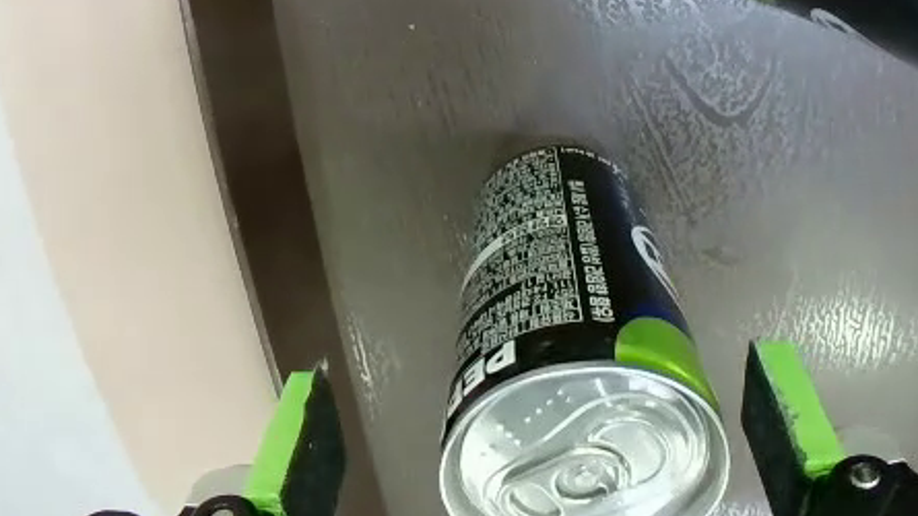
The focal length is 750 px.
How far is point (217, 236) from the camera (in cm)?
24.0
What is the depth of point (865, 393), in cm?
26.9
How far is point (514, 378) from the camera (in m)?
0.118
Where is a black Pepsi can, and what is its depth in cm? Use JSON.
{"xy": [566, 364], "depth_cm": 11.7}
